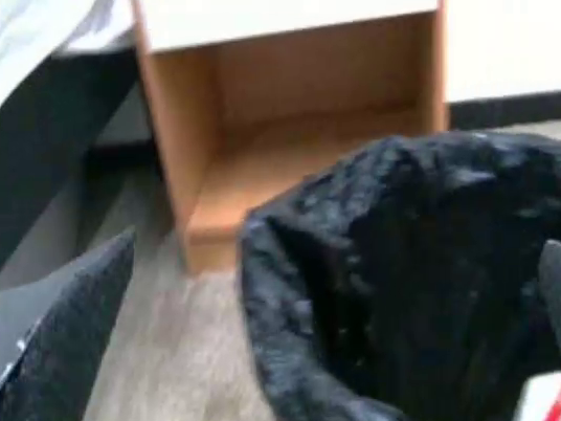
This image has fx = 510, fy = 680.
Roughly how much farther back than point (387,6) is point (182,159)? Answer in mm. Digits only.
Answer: 166
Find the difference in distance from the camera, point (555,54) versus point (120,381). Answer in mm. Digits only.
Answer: 267
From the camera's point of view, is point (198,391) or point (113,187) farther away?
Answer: point (113,187)
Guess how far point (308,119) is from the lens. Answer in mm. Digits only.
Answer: 995
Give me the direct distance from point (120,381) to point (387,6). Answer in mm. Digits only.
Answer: 493
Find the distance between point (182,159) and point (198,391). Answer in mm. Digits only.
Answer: 273
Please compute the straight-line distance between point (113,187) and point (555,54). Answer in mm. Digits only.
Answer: 881
